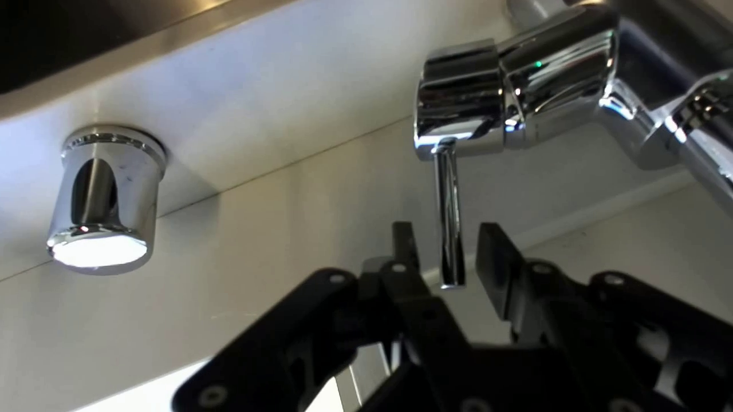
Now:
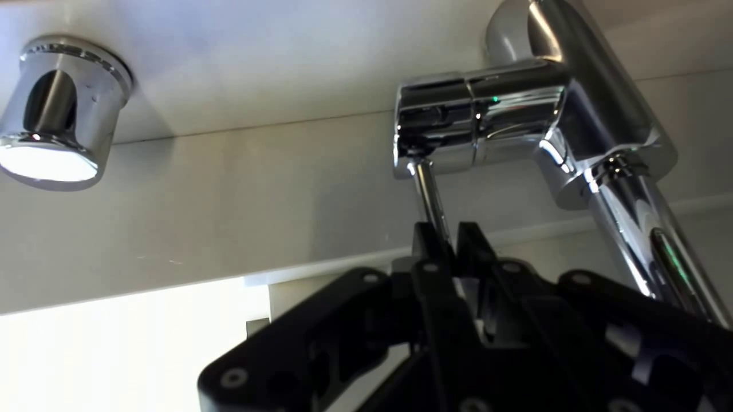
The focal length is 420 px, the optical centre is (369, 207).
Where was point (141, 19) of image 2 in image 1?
[155, 90]
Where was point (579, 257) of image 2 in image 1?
[682, 220]
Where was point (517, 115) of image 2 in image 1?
[567, 77]
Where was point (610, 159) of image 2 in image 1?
[696, 97]
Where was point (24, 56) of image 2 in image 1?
[64, 153]
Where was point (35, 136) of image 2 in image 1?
[83, 228]
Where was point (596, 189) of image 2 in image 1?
[685, 137]
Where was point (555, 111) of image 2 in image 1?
[609, 60]
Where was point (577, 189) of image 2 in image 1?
[661, 142]
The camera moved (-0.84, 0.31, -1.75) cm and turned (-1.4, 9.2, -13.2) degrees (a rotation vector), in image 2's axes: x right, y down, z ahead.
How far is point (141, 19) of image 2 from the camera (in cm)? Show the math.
In image 1: (155, 90)
Lens distortion: small
With the camera's turn undone = (155, 90) rotated by (1.4, -9.2, 13.2) degrees = (99, 8)
Disparity in x = 99 - 141 = -42 px
Pixels from centre = 99 - 369 = -270 px
Depth = (focal length · move right - pixels from centre · move ahead) / disparity = (420 · (-0.84) - (-270) · (-1.75)) / (-42) = (-352.8 - 472.5) / (-42) = -825.3 / (-42) = 19.6 cm
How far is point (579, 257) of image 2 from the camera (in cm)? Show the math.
In image 1: (682, 220)
Lens distortion: small
With the camera's turn undone = (682, 220) rotated by (1.4, -9.2, 13.2) degrees = (579, 266)
Disparity in y = 266 - 257 = 9 px, too small to triangulate
Depth by eye ≈ 26.4 cm
